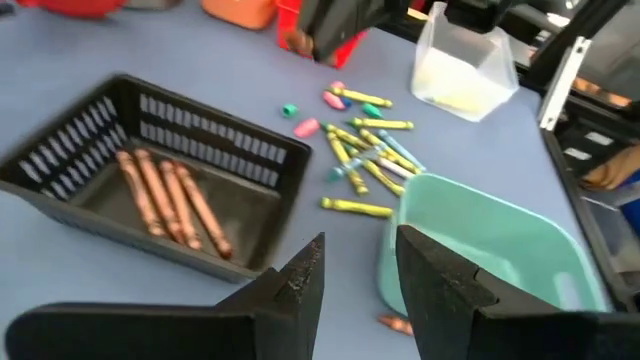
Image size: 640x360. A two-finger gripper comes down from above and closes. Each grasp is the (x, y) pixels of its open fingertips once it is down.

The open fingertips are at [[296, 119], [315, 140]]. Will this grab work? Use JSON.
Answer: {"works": true}

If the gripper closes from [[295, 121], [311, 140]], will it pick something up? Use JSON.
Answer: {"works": true}

